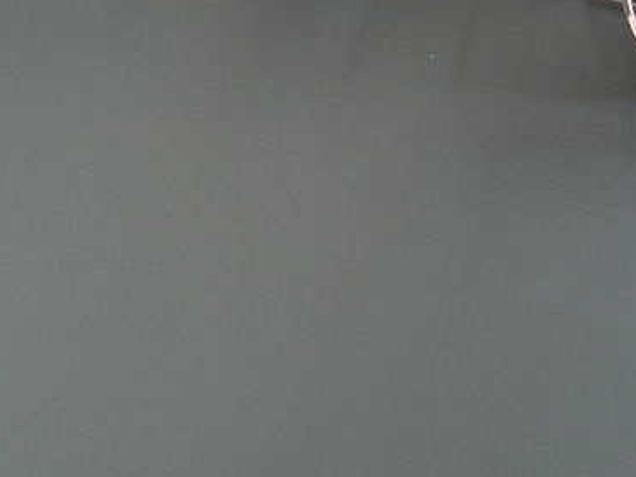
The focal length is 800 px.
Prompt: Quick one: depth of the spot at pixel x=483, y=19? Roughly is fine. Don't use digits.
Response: Sixteen inches.

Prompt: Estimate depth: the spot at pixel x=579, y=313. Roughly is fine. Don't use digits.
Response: Seventeen inches.

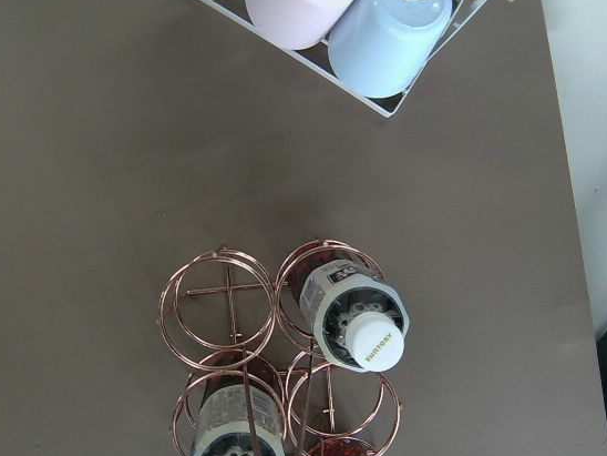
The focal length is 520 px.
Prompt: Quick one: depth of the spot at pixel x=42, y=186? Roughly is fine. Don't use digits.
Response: Nineteen inches.

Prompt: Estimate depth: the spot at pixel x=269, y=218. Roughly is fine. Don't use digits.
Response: Twenty inches.

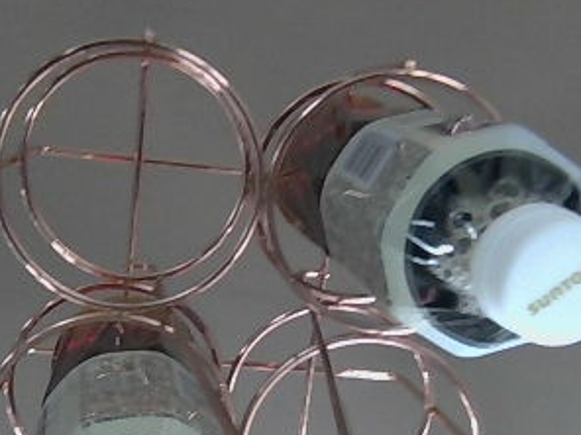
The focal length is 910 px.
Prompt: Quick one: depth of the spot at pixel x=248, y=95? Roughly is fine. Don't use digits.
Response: Twenty-one inches.

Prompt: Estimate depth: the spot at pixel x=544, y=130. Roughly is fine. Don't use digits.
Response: Twenty-two inches.

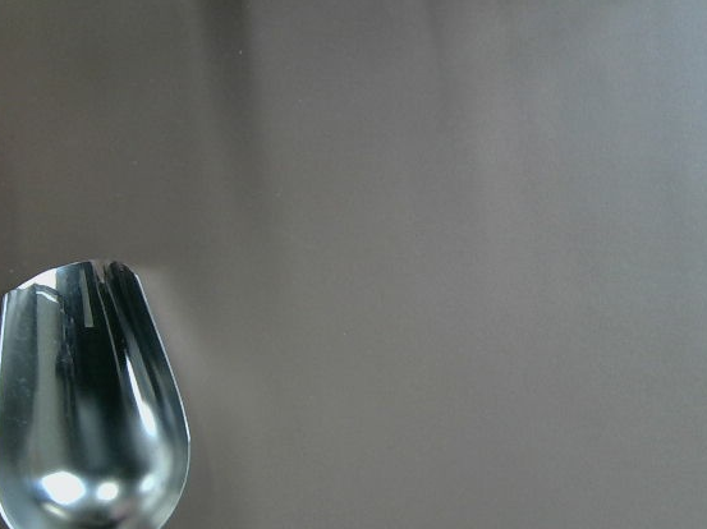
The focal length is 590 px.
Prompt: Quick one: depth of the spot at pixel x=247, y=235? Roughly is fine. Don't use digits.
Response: Thirteen inches.

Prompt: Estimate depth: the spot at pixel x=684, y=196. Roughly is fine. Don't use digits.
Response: Thirteen inches.

